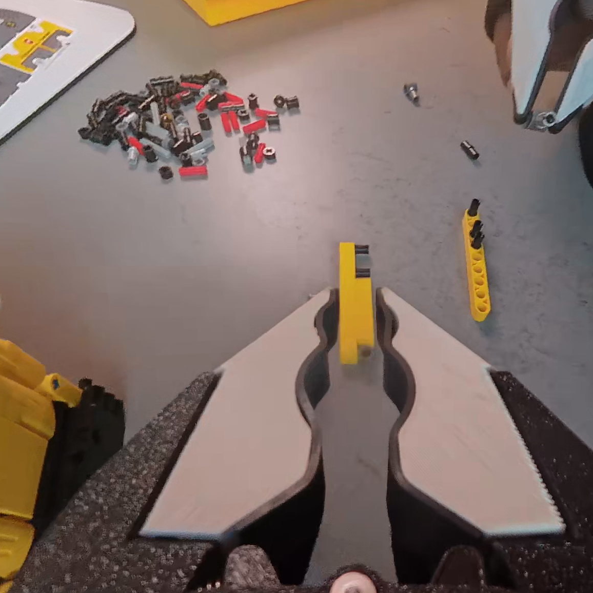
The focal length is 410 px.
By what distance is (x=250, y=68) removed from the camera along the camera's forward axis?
0.34m

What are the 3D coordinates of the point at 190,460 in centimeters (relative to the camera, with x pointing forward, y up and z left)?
(7.6, -3.0, 1.8)

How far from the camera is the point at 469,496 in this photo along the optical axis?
62 millimetres

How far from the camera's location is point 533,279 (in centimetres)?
20.7

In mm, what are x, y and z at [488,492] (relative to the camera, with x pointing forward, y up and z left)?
(62, -33, -32)

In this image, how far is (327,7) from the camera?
387mm

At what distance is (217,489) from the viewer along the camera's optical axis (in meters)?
0.07

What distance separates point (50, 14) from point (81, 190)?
20.5 centimetres

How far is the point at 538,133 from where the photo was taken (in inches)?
10.83

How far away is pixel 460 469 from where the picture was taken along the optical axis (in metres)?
0.07

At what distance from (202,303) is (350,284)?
7.5 centimetres

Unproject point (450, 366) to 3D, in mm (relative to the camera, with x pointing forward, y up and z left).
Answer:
(92, -17, -37)

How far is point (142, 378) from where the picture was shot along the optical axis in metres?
0.20

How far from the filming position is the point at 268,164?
0.907 ft

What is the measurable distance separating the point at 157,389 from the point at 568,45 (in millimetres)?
280
